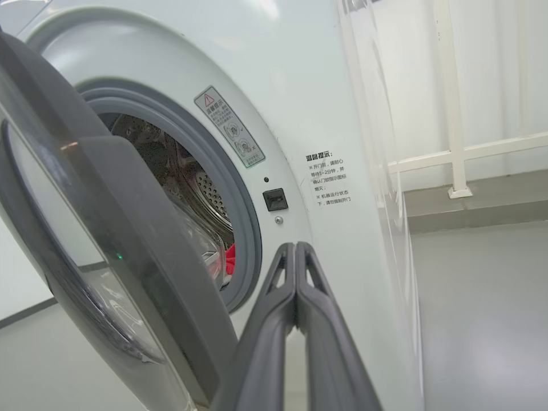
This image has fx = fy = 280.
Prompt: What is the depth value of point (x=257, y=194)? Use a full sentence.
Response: The depth of point (x=257, y=194) is 11.2 inches.

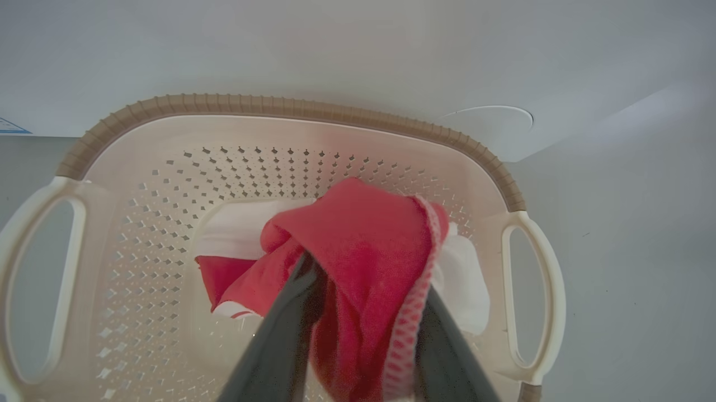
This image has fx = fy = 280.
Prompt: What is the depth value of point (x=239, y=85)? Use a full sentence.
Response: The depth of point (x=239, y=85) is 7.1 inches.

